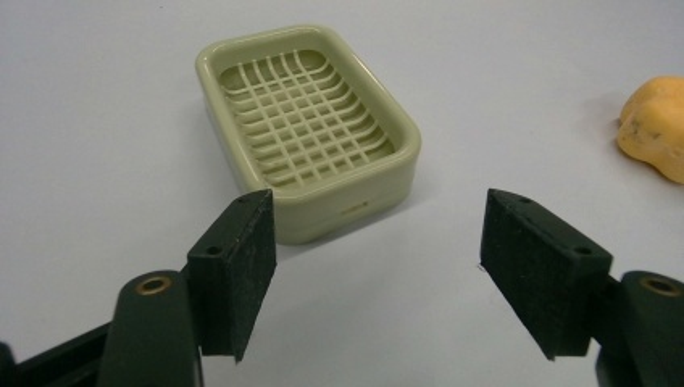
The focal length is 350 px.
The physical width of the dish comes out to 8 cm.
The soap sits 18 cm from the camera.
